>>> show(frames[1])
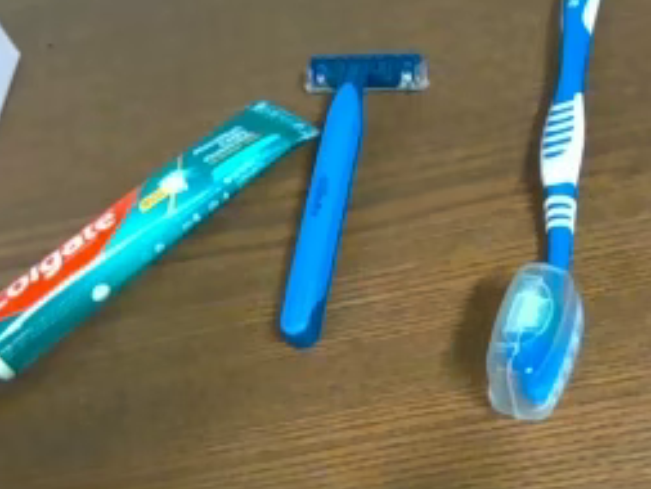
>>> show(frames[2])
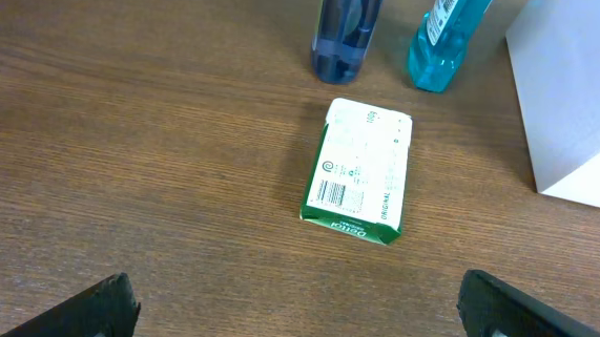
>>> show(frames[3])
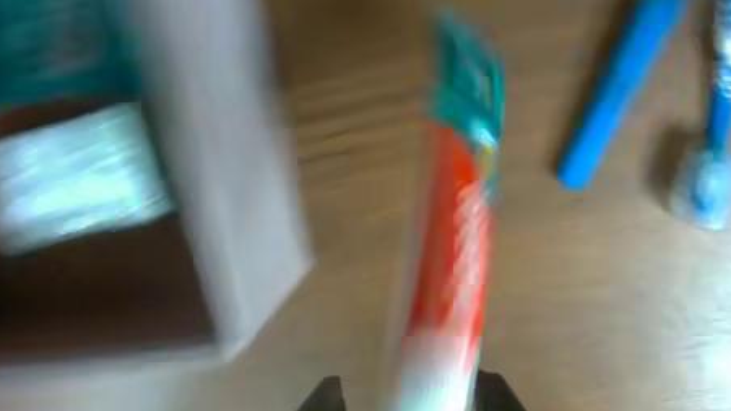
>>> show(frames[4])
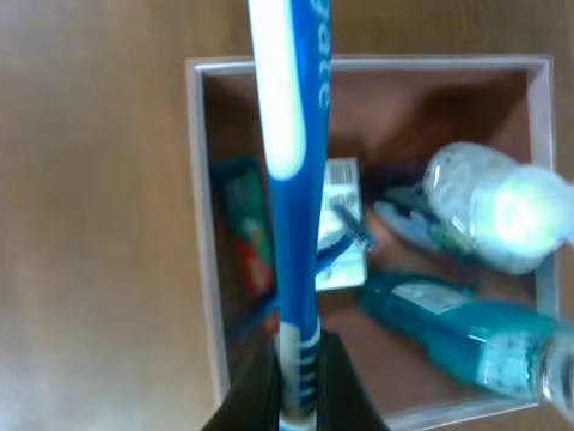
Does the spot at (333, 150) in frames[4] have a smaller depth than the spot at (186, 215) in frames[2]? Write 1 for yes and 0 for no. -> 0
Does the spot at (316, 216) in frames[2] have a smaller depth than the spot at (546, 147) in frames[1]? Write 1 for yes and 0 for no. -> 1
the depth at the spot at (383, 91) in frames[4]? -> Around 29.1 centimeters.
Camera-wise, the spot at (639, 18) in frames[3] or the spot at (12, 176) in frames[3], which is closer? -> The spot at (639, 18) in frames[3].
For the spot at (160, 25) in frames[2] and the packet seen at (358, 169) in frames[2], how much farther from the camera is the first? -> Around 9.4 centimeters.
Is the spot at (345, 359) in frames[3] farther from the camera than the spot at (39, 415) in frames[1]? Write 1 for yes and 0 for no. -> 1
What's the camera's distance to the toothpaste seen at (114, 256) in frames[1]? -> Around 26.1 centimeters.
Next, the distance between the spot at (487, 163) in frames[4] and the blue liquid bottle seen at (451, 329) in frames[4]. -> Around 8.1 centimeters.
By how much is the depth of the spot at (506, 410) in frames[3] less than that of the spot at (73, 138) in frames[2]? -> 15.1 centimeters.
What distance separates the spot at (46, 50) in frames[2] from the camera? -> Around 26.7 centimeters.
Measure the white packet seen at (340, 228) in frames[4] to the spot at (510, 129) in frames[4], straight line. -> Around 12.1 centimeters.
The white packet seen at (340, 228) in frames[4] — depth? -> Around 25.7 centimeters.
